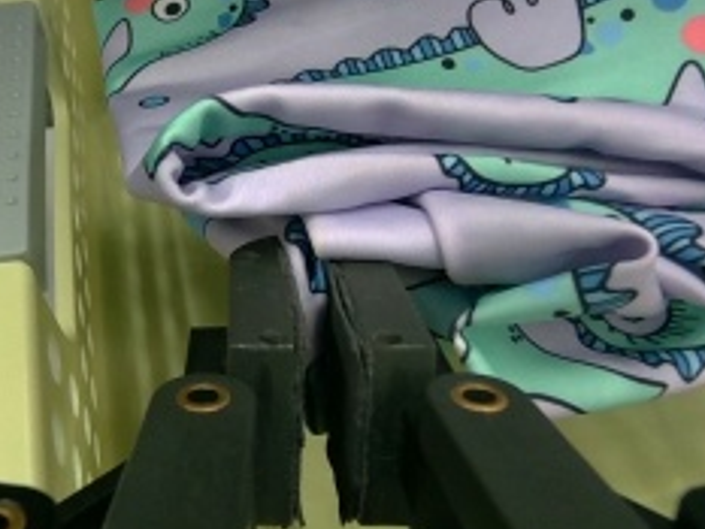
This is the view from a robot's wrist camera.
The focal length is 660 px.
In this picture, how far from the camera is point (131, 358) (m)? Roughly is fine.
0.19 m
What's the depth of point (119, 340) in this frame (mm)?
188 mm
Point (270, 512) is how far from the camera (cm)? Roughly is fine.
8 cm
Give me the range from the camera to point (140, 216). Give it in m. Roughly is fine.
0.22 m
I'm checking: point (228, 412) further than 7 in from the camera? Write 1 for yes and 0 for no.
0
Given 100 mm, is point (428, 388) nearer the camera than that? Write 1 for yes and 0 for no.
1
